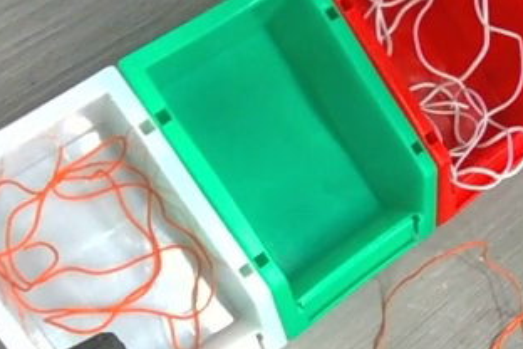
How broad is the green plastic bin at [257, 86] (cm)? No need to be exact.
12

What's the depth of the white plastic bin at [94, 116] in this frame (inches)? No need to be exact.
15

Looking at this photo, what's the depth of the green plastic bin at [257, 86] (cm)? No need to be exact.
46

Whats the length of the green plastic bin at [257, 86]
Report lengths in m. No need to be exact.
0.18

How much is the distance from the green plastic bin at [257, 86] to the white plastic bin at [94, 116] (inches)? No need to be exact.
5

